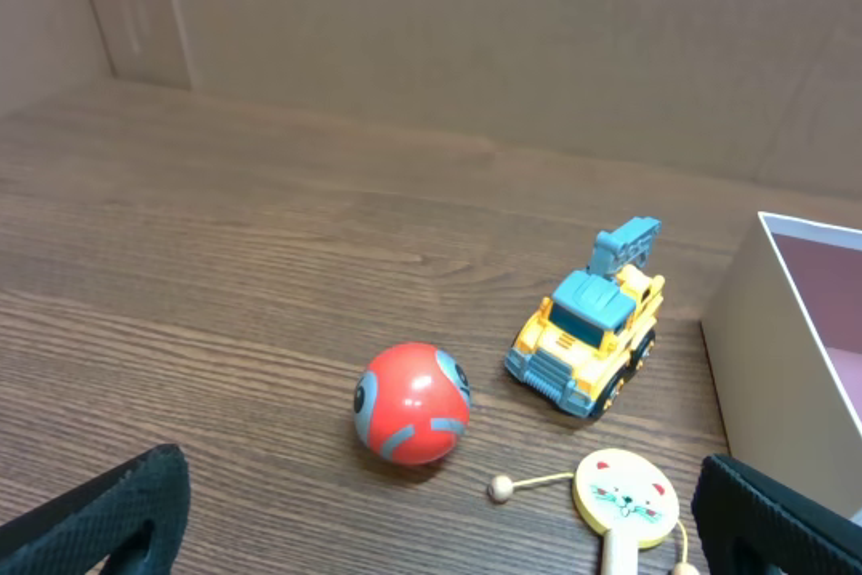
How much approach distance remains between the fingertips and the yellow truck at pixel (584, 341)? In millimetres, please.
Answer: 171
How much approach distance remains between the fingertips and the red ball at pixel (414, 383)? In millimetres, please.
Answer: 124
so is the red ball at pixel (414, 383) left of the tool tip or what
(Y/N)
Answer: Y
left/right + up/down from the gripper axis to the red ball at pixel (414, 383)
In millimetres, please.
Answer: left by 14 and down by 72
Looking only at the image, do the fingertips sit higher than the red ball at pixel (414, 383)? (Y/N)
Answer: N
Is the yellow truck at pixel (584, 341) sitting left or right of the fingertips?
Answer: right
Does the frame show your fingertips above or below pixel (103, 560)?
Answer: above
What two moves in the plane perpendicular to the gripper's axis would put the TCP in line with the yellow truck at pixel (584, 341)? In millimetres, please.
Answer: right by 76 and down by 79
